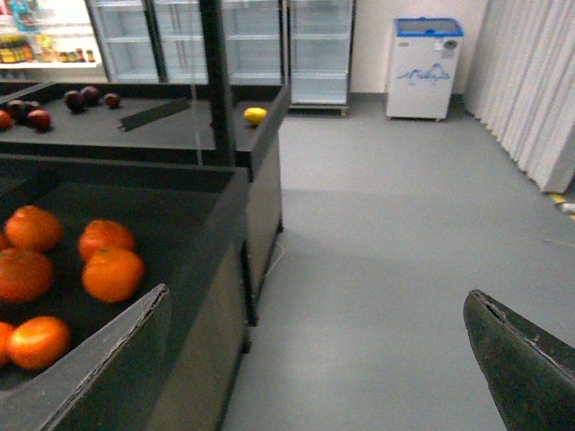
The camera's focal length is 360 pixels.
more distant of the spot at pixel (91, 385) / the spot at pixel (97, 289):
the spot at pixel (97, 289)
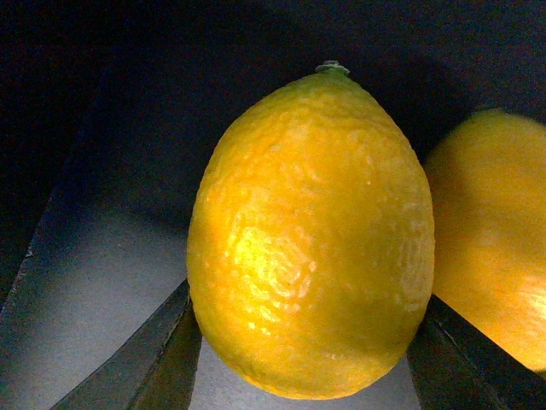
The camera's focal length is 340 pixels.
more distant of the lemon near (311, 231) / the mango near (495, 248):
the mango
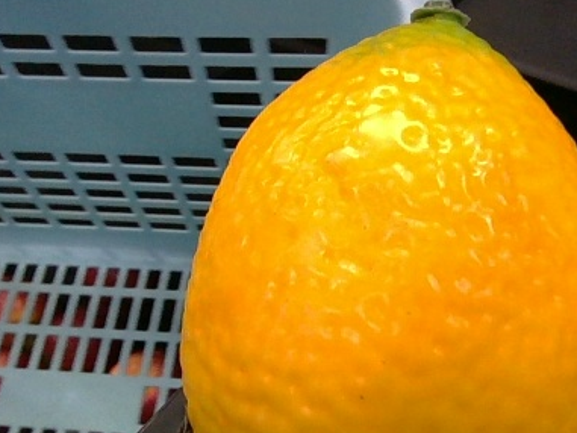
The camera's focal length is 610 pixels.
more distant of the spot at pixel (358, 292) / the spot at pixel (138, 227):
the spot at pixel (138, 227)
